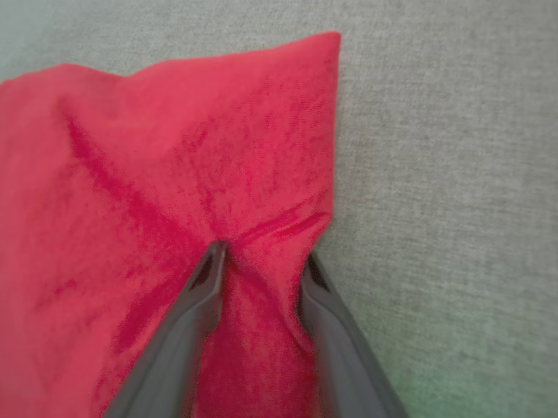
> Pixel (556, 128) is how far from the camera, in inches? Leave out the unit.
3.7
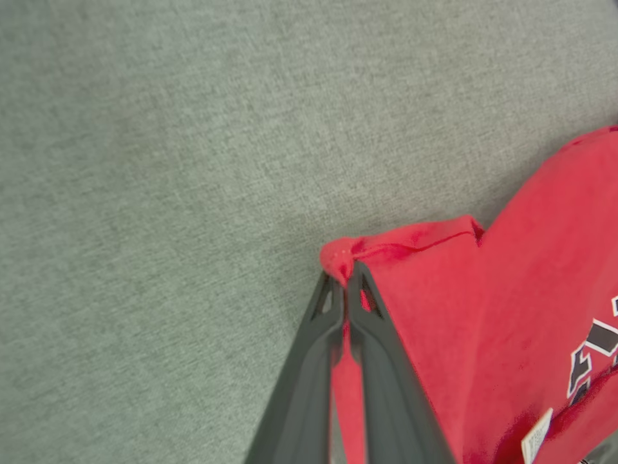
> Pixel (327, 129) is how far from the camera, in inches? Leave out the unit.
4.3
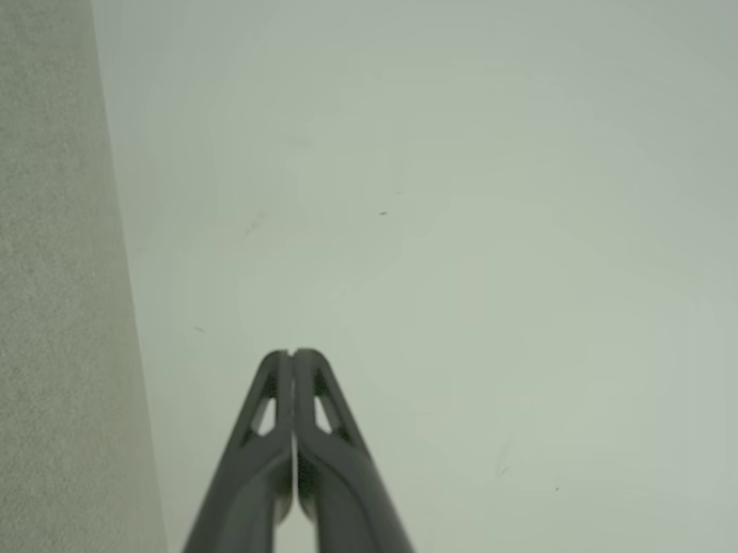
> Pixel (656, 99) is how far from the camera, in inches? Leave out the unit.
22.2
